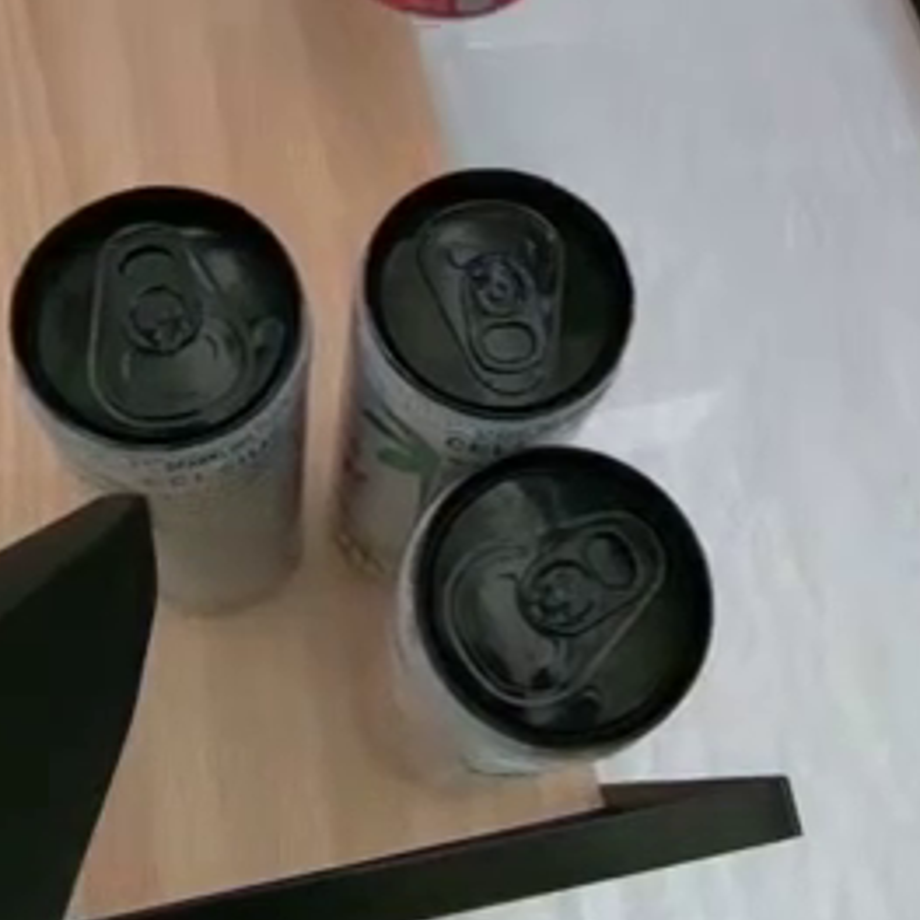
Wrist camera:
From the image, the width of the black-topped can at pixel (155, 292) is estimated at 5.2 cm.
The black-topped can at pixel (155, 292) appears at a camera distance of 21.6 cm.
